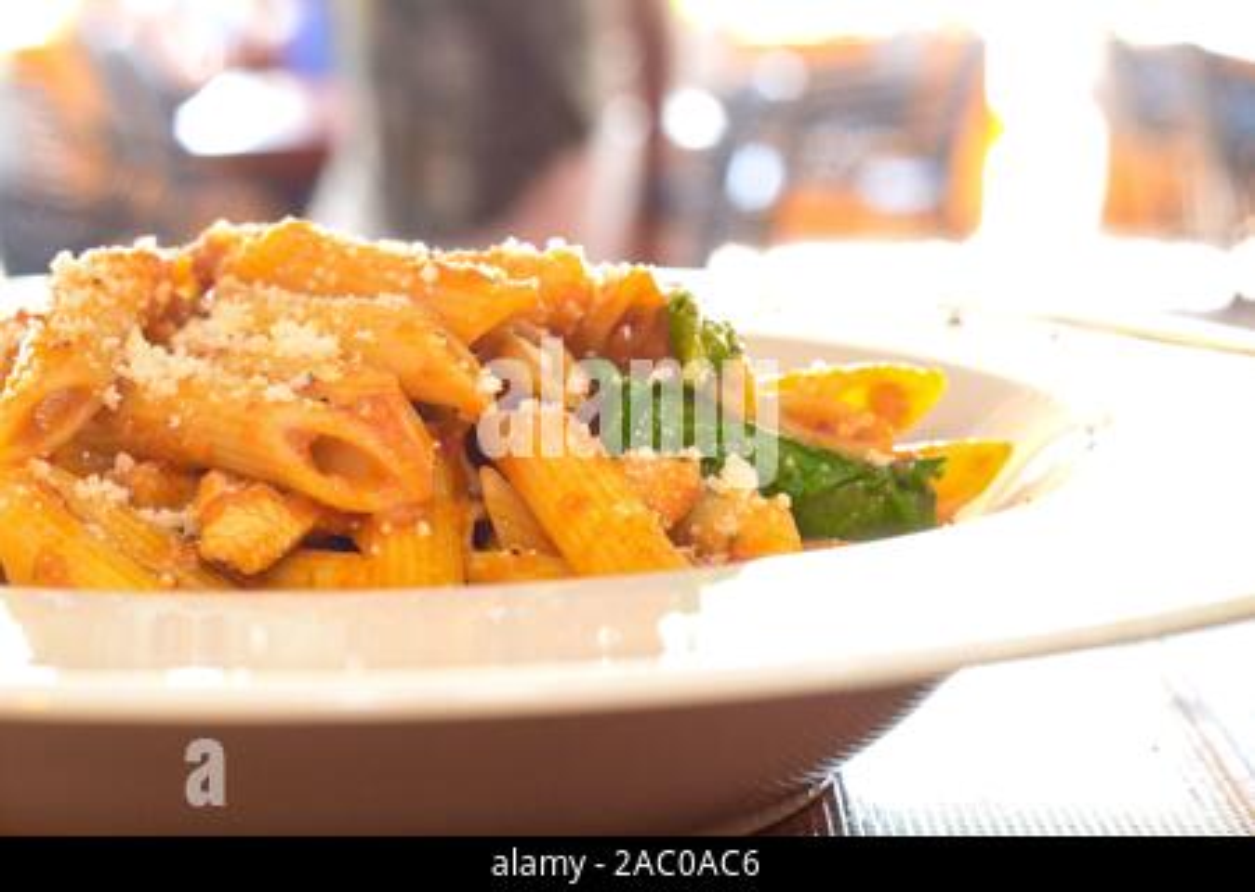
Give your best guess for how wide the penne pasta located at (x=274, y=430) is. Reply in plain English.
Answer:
Something like 0.013 m.
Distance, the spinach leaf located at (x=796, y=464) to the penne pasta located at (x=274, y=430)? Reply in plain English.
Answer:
Estimated: 0.090 m.
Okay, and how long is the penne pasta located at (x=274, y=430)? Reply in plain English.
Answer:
About 0.048 m, I think.
